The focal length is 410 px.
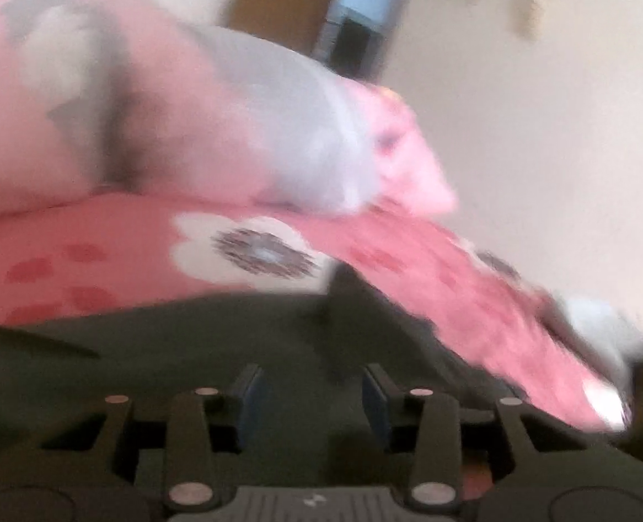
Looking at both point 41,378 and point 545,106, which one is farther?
point 545,106

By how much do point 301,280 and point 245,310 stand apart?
0.169 m

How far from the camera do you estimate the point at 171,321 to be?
0.847 feet

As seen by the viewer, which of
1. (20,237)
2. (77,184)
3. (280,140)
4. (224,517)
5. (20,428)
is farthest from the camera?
(280,140)

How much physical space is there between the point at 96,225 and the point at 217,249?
14.8 cm

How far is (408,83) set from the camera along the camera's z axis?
206.5 centimetres

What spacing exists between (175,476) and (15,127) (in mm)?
453

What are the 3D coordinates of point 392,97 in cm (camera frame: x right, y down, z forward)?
(16.0, -36.6, 85.7)

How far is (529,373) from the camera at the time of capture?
1.350 feet

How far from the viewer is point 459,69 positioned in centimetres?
181.6

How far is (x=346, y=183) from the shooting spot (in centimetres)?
71.1

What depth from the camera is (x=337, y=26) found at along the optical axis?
101.88 inches

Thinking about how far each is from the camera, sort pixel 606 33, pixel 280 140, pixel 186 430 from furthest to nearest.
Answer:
1. pixel 606 33
2. pixel 280 140
3. pixel 186 430

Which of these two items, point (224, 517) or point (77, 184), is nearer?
point (224, 517)

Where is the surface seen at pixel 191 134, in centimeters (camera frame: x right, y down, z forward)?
(-16.9, -16.8, 50.4)

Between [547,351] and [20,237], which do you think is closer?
[20,237]

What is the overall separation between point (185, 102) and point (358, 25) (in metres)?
2.455

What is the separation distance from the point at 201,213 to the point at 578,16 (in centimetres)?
184.3

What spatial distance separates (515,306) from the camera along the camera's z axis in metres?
0.633

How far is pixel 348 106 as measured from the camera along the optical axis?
0.650 meters

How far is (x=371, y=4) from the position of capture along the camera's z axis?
232.0 centimetres

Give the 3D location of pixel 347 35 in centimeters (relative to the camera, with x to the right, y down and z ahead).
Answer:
(18.9, -157.5, 254.7)

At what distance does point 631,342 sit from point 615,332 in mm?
35
